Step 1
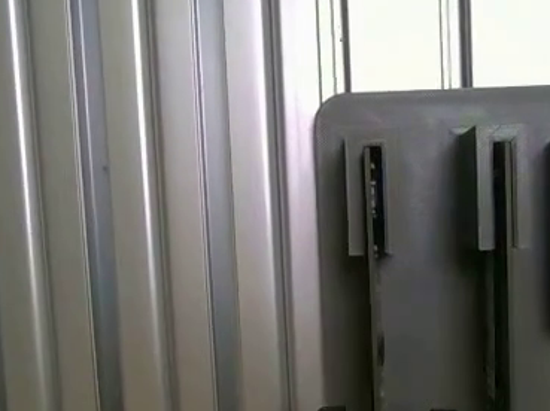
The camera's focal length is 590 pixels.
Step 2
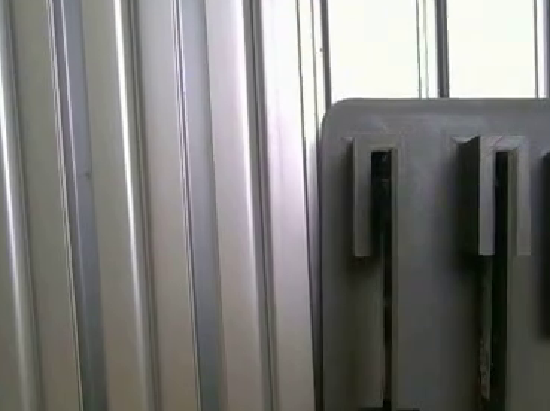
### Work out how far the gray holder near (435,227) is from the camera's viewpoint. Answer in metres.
0.185 m

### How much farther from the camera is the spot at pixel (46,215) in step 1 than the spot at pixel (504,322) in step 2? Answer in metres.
0.037 m

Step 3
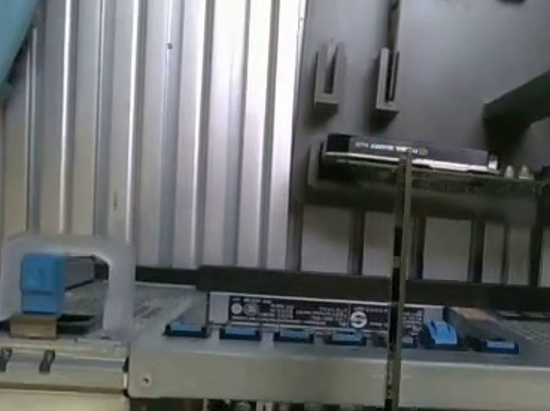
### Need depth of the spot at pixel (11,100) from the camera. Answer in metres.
0.373 m

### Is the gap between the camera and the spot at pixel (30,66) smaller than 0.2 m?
no

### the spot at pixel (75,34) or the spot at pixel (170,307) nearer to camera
the spot at pixel (170,307)

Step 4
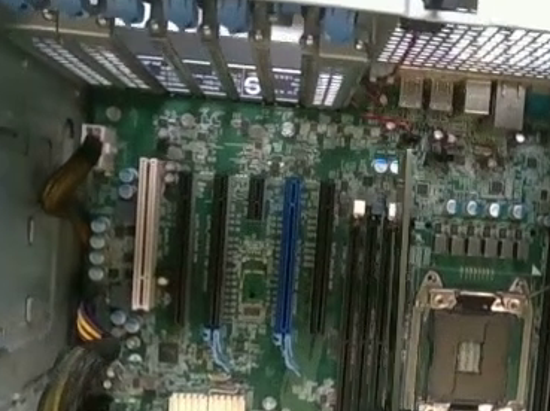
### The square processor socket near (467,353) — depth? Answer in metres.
0.346 m

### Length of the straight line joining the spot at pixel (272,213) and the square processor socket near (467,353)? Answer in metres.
0.147 m

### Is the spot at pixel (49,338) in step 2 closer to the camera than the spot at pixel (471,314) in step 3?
yes

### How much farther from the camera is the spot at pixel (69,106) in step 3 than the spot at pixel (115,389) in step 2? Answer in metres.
0.174 m

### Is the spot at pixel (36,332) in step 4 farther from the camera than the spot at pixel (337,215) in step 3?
no

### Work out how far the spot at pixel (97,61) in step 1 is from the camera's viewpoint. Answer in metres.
0.208 m

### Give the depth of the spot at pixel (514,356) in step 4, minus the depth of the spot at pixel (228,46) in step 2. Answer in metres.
0.145 m

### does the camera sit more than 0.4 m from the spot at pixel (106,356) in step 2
no

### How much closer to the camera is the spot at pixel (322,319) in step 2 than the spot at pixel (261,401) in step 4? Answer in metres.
0.153 m

